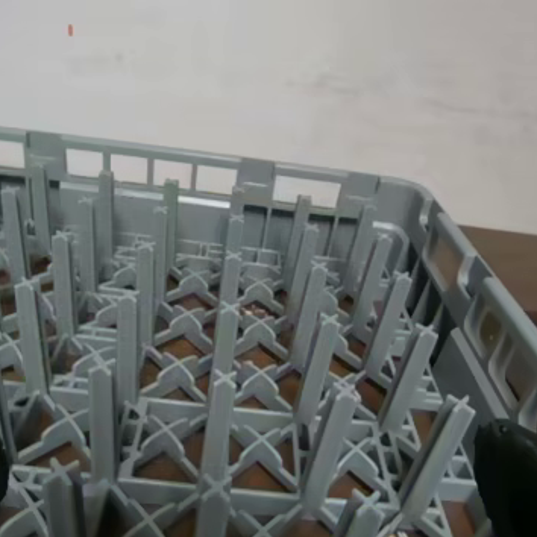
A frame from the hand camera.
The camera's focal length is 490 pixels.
Tell me the sideways offset of the grey dish rack at (x=267, y=349) relative to the end effector. Answer in a sentence.
Answer:
The horizontal offset in the image from the tool tip to the grey dish rack at (x=267, y=349) is 2.4 centimeters to the right.
Along the approach vector, what's the offset from the TCP to the grey dish rack at (x=267, y=349)? Answer in a sentence.
Answer:
Along where the gripper points, the separation between its tips and the grey dish rack at (x=267, y=349) is 23.1 centimeters.
